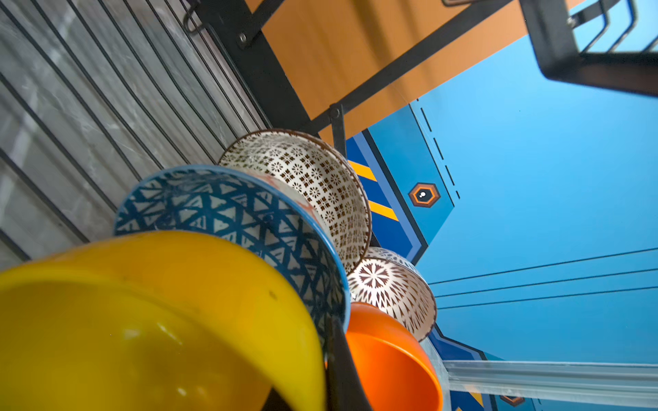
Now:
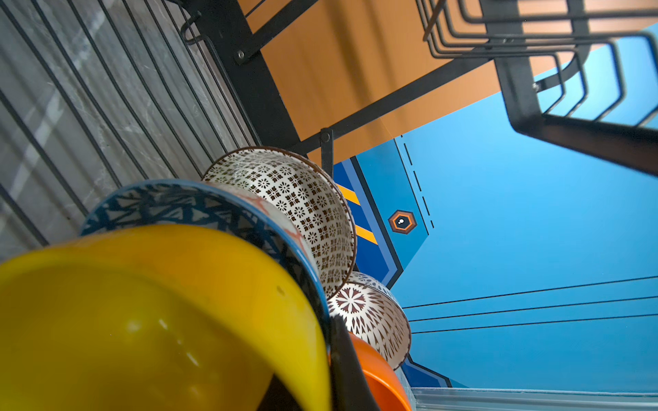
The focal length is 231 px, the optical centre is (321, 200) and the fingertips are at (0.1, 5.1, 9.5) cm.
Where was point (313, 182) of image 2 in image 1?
[325, 161]
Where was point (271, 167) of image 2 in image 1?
[282, 149]
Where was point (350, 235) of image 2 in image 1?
[364, 211]
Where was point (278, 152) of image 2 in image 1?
[284, 133]
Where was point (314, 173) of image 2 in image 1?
[323, 151]
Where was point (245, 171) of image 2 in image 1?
[257, 156]
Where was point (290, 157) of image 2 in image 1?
[296, 136]
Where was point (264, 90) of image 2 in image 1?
[269, 72]
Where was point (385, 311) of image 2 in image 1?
[409, 284]
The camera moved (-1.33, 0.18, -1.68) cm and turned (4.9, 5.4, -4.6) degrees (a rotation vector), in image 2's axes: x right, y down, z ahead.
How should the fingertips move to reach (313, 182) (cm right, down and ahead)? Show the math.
Same point in image 1: (325, 161)
Lens distortion: small
Corrected for the turn = (325, 161) rotated by (-4.9, -5.4, 4.6) degrees = (306, 181)
Shift in x = 306 - 313 = -7 px, too small to triangulate
Depth by eye: about 19.0 cm
Right of the camera = (x - centre x) * depth / focal length = (313 - 321) * 19.0 / 231 = -0.7 cm
Down from the camera = (y - centre y) * depth / focal length = (182 - 200) * 19.0 / 231 = -1.5 cm
From the fingertips = (right, down, depth) - fingertips = (-0.7, -1.5, 19.0) - (0.1, 5.1, 9.5) = (-0.8, -6.6, 9.5) cm
Between the fingers? no
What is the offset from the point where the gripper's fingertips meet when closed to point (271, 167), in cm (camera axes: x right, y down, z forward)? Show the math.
Same point in image 1: (282, 149)
Lens distortion: small
Corrected for the turn = (282, 149) rotated by (-4.9, -5.4, 4.6) degrees = (263, 165)
Shift in x = 263 - 271 = -8 px, too small to triangulate
Depth by eye: about 18.9 cm
Right of the camera = (x - centre x) * depth / focal length = (271 - 321) * 18.9 / 231 = -4.1 cm
Down from the camera = (y - centre y) * depth / focal length = (167 - 200) * 18.9 / 231 = -2.7 cm
From the fingertips = (right, down, depth) - fingertips = (-4.1, -2.7, 18.9) - (0.1, 5.1, 9.5) = (-4.2, -7.8, 9.4) cm
Between the fingers? no
